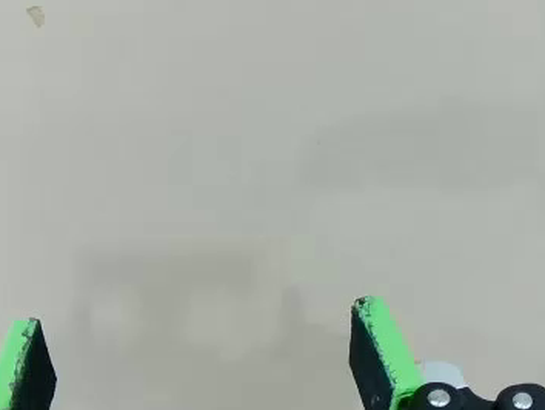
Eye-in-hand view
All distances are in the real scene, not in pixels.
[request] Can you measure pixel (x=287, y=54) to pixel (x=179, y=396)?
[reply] 0.166 m
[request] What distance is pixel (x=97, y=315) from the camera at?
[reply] 0.246 m
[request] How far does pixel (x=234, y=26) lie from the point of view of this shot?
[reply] 0.254 m
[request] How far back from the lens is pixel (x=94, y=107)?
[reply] 0.253 m
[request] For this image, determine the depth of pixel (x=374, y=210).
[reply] 0.249 m
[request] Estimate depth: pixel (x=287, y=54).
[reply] 0.253 m
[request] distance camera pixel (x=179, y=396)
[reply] 0.243 m
